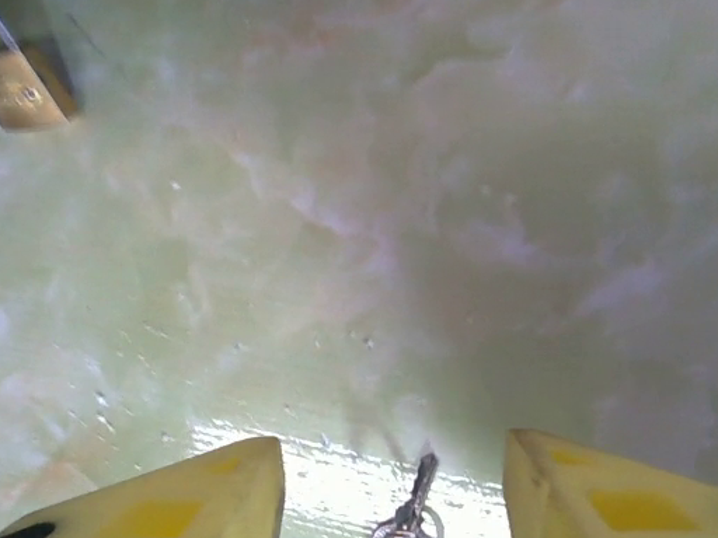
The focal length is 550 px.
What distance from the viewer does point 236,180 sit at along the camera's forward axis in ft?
0.565

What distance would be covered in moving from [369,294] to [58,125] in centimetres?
13.1

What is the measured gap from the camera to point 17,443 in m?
0.197

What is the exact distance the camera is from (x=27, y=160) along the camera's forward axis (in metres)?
0.201

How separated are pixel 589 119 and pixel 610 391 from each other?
0.070 metres

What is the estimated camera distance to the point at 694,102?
0.131 metres

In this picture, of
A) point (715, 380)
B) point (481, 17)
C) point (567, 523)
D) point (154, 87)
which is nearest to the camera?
point (567, 523)

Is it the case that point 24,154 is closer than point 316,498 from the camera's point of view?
No

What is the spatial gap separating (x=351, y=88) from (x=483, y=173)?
0.155 ft

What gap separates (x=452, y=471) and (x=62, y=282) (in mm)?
145

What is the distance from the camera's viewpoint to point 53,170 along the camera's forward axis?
0.196 metres

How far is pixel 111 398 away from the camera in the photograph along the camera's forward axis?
185mm

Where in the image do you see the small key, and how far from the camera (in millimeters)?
(412,533), 150 millimeters

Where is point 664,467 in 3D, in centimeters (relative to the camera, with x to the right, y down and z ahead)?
(7.5, 4.9, 13.1)

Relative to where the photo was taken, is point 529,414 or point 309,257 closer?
point 529,414

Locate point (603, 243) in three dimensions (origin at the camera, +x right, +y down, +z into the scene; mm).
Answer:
(63, -7, 137)

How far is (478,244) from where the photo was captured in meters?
0.147

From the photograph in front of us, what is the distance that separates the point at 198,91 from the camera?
17.8cm
